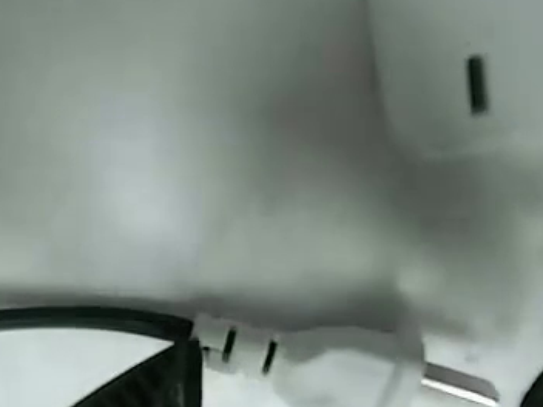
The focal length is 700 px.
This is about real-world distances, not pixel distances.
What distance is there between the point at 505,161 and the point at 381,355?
0.138 ft

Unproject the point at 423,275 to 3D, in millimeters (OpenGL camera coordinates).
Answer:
(27, -13, -129)

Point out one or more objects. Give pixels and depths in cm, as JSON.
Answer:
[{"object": "white two-prong plug", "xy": [324, 367], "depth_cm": 13.4}, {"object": "white outlet socket", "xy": [502, 5], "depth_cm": 11.1}]

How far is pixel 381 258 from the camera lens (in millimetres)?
126

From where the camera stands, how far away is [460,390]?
0.464ft

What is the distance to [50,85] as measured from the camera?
0.341 feet

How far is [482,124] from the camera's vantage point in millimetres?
118

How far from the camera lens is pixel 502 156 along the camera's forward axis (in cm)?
12.1

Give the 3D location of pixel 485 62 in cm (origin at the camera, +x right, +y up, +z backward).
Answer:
(3.3, 2.2, -11.4)

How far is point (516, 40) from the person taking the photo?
4.46 inches

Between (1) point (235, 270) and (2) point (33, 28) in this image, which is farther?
(1) point (235, 270)

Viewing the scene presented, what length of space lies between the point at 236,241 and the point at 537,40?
56mm

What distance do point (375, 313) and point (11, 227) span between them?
6.7 cm

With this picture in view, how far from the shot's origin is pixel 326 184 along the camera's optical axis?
0.388 ft

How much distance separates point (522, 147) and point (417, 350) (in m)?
0.042

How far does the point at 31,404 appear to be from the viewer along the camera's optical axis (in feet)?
0.415

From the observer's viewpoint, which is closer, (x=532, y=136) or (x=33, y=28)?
(x=33, y=28)
